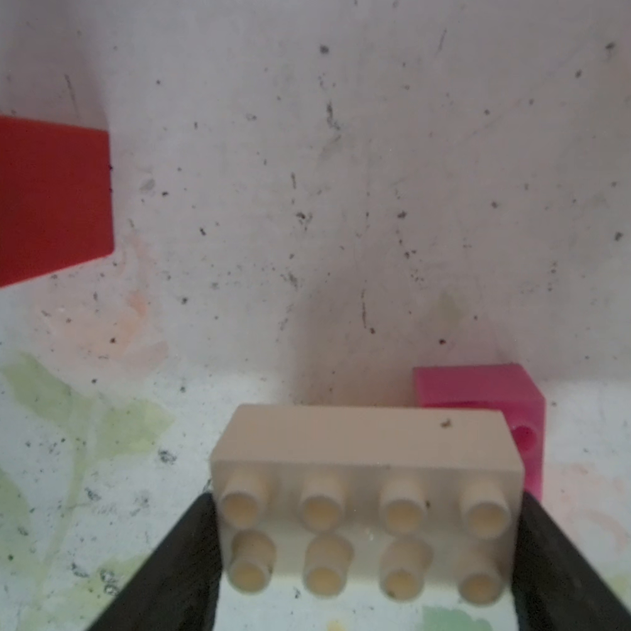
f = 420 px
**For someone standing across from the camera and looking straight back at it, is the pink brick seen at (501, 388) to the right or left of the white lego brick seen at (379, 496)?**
Left.

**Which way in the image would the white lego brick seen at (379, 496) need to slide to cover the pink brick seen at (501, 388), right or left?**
Right.

